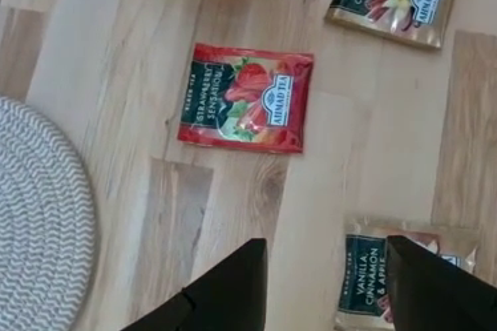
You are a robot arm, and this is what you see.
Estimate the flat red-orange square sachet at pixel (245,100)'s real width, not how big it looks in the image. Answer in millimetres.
75 mm
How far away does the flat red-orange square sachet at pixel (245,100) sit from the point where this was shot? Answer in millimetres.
263 mm
